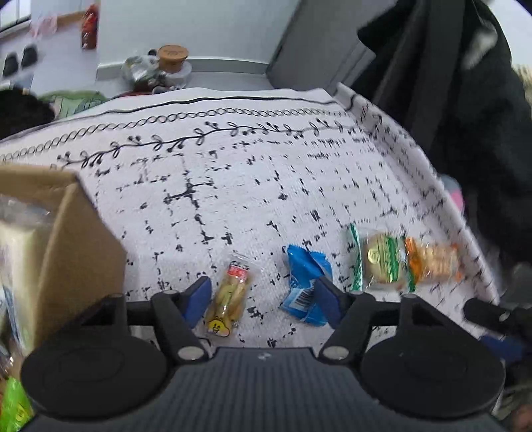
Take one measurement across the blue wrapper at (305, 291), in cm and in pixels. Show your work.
Actual size ≈ 5.2 cm
Endpoints: (302, 321), (311, 251)
Apparent size = √((311 − 302)² + (321 − 251)²) = 71 px
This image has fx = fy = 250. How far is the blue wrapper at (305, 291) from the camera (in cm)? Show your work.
Distance = focal length × actual size ÷ apparent size = 250 × 5.2 ÷ 71 = 18.3 cm
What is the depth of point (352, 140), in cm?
29.8
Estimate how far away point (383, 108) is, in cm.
34.7
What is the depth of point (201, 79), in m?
1.027
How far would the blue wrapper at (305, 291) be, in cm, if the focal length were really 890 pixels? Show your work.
Distance = focal length × actual size ÷ apparent size = 890 × 5.2 ÷ 71 = 65.2 cm
